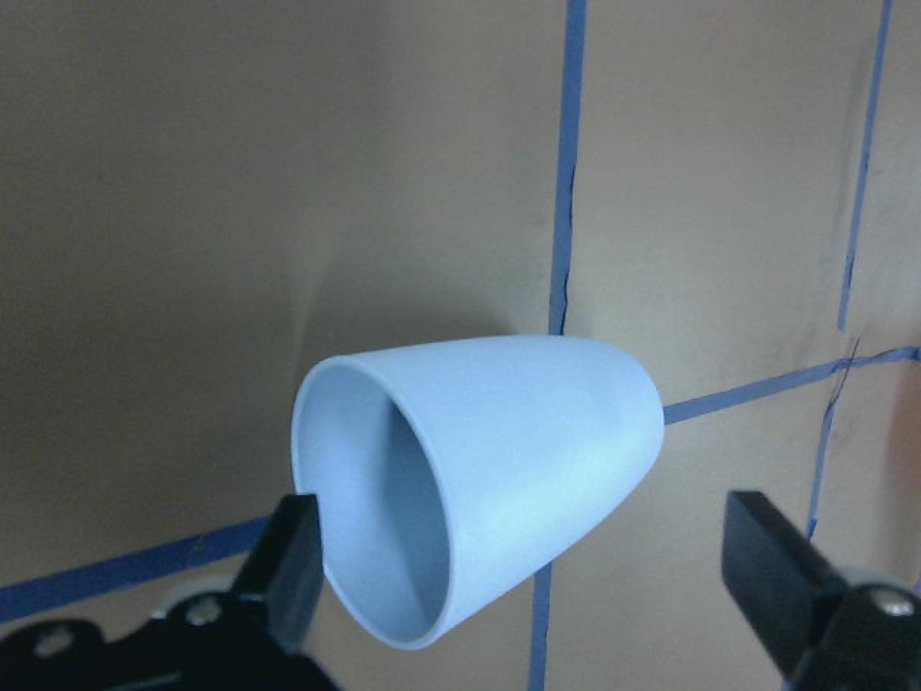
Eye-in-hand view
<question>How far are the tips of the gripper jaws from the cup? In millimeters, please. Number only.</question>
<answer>19</answer>
